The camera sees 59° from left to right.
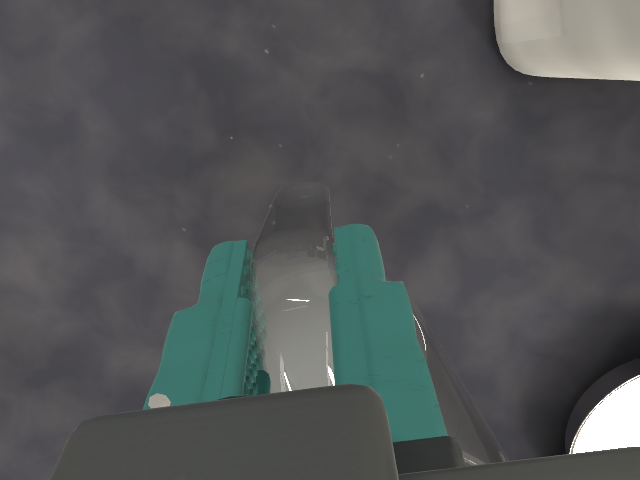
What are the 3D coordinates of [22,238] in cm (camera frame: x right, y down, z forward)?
(-20.6, -0.1, 39.3)

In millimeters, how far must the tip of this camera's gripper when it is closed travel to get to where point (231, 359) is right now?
51

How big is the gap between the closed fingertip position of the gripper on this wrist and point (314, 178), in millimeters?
227

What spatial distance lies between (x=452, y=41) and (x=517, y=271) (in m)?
0.163

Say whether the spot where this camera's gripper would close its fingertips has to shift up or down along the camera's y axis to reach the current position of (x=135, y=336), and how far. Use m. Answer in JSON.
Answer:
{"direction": "down", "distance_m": 0.061}

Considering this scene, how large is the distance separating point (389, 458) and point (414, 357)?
2.16 inches

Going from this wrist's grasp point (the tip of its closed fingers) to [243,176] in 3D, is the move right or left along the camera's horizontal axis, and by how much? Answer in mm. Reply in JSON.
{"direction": "left", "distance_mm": 45}

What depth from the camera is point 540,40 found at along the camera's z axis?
280 millimetres

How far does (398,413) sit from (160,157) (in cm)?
32.0

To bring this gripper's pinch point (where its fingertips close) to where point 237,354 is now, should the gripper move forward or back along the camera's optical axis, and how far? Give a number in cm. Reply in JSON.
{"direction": "back", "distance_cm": 4.6}

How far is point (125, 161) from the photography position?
1.236 feet

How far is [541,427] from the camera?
43.5cm

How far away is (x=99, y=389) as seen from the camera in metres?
0.427

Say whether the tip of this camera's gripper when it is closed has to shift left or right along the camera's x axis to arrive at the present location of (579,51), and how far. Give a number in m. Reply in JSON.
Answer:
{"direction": "right", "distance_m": 0.118}

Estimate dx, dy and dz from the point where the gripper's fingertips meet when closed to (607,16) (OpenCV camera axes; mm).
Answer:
(113, -93, 52)

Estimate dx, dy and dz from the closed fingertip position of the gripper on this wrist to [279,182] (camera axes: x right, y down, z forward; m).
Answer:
(-0.021, -0.048, 0.222)

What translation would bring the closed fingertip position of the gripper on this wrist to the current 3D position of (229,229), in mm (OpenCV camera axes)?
(-56, -17, 232)

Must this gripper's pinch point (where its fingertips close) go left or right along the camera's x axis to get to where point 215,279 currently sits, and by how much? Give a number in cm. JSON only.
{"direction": "left", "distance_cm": 1.9}

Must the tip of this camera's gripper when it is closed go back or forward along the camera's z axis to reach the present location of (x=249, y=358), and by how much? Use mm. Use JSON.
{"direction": "back", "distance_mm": 30}

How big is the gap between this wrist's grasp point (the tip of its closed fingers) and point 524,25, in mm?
214
